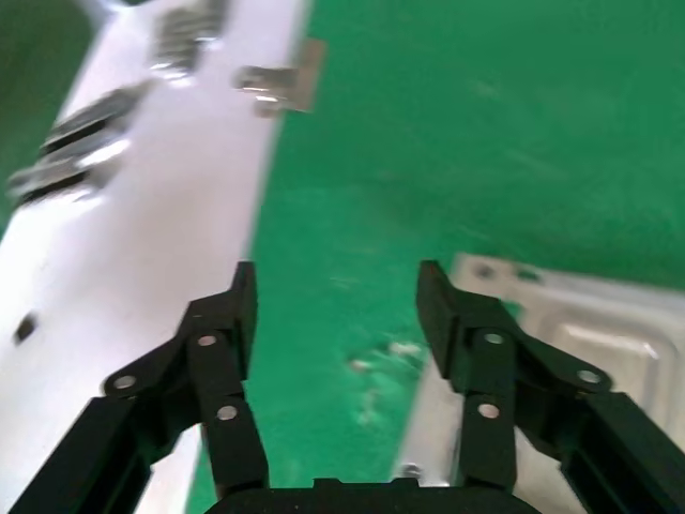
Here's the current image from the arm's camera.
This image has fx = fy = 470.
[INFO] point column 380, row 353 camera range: 230mm
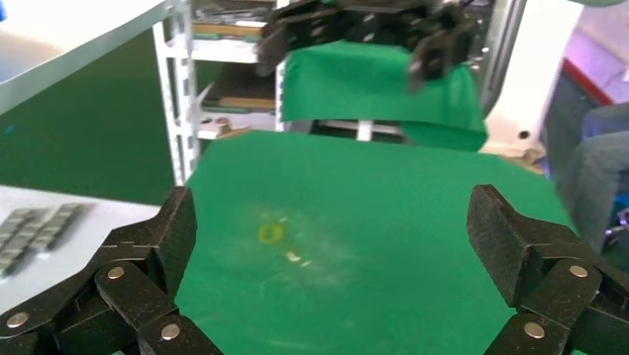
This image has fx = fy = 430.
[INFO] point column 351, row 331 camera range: 440mm
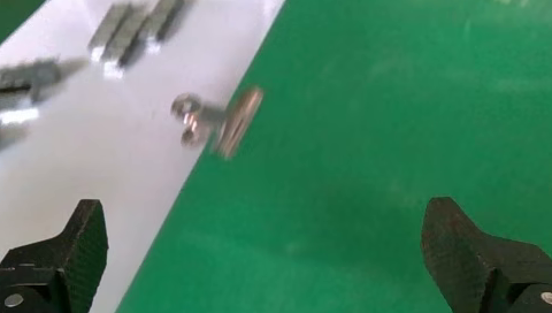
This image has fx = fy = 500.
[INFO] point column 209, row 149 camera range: 347mm
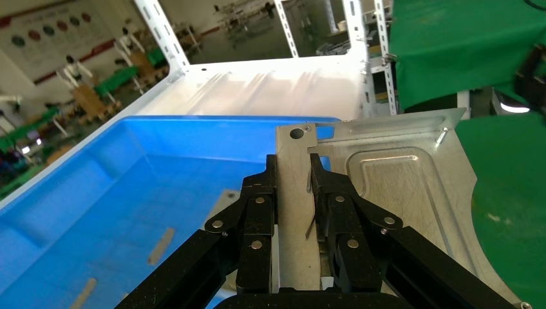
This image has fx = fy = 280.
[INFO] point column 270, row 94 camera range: 574mm
